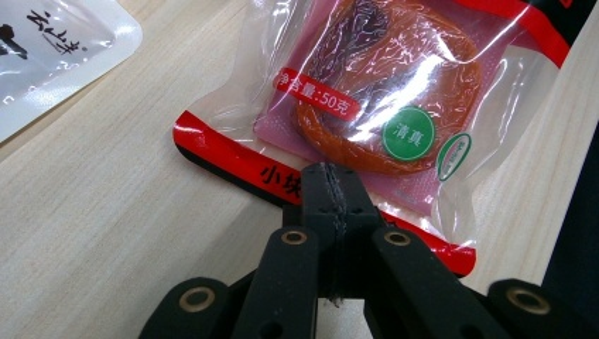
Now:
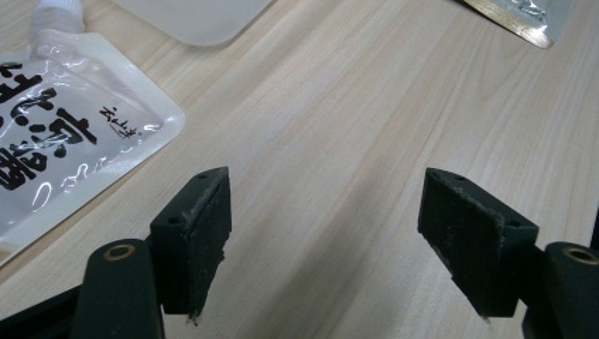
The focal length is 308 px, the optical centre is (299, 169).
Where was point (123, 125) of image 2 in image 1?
[61, 36]
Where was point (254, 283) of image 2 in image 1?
[227, 222]
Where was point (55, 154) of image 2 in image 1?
out of view
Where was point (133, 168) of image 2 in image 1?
[79, 91]
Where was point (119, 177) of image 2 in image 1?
[62, 101]
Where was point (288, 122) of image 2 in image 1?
[266, 43]
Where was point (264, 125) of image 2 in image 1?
[238, 45]
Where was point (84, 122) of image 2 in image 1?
[6, 29]
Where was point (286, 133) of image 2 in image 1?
[263, 56]
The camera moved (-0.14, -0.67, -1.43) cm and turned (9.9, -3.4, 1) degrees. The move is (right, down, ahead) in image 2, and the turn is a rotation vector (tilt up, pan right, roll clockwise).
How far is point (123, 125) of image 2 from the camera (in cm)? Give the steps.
Same point in image 1: (61, 36)
Lens distortion: small
With the camera's turn undone = (61, 36) rotated by (-9.9, 3.4, -1) degrees = (99, 103)
Parallax in x = 99 - 123 = -24 px
Pixels from centre = 99 - 299 = -200 px
Depth = (focal length · move right - pixels from centre · move ahead) / parallax = (308 · (-0.14) - (-200) · (-1.43)) / (-24) = (-43.12 - 286) / (-24) = -329.12 / (-24) = 13.7 cm
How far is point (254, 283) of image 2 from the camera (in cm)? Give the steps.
Same point in image 1: (227, 222)
Lens distortion: small
With the camera's turn undone = (227, 222) rotated by (-9.9, 3.4, -1) degrees = (245, 279)
Parallax in x = 245 - 254 = -9 px, too small to triangulate
Depth by eye ≈ 12.0 cm
